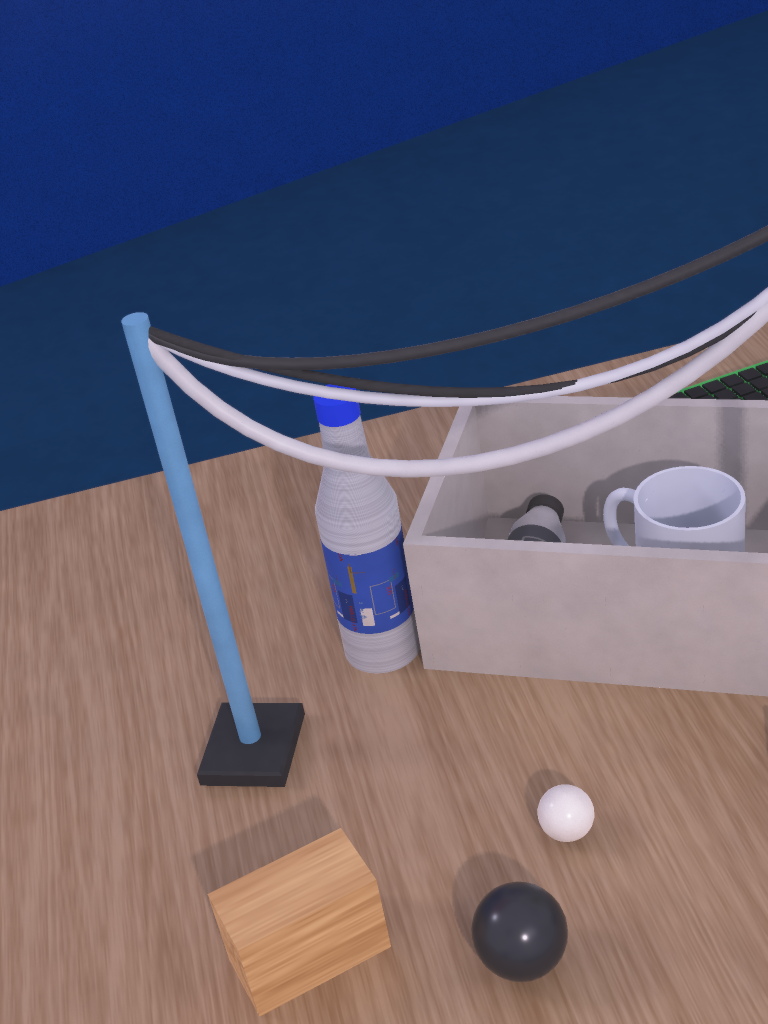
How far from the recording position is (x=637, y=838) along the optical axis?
0.904m

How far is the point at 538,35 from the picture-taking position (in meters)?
4.137

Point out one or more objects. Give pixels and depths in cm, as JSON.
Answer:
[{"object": "block", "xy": [300, 920], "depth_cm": 81.2}, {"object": "bottle", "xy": [363, 550], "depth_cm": 99.7}]

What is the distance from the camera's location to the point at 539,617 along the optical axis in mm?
1001

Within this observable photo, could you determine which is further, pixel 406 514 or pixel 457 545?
pixel 406 514

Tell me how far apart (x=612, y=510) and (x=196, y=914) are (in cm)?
43.2

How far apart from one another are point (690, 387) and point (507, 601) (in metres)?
0.402

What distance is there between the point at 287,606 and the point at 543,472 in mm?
238

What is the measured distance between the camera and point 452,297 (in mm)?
3240

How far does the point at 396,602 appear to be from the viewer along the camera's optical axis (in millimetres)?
1033

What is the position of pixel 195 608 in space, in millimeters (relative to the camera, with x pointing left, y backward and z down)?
(156, -1162, 80)

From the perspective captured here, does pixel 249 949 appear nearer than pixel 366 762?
Yes

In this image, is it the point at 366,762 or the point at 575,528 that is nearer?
the point at 366,762

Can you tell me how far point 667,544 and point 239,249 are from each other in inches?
109.13

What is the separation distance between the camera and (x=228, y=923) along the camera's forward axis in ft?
2.676

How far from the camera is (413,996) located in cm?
83.2

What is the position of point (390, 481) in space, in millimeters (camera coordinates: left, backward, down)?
(-6, -1272, -28)

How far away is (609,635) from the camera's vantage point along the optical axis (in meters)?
0.994
